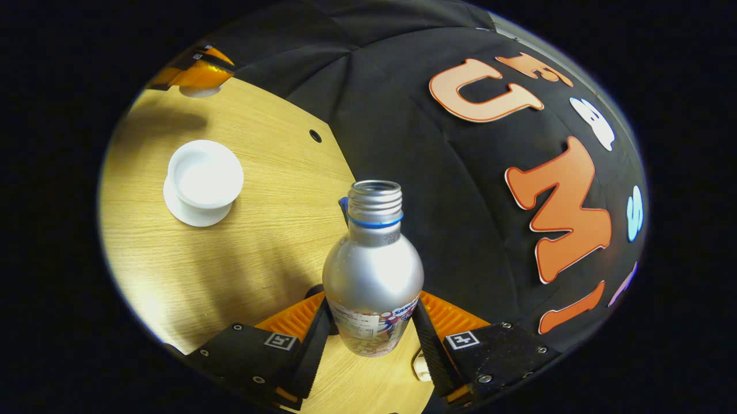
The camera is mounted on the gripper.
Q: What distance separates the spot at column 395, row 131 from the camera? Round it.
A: I'd say 19in.
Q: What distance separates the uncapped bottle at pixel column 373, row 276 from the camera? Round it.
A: I'd say 3in.
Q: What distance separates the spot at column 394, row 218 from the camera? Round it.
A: I'd say 3in.
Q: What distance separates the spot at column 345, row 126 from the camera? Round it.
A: I'd say 23in.
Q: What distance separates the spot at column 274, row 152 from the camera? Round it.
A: I'd say 13in.
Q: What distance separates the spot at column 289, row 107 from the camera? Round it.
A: I'd say 19in.
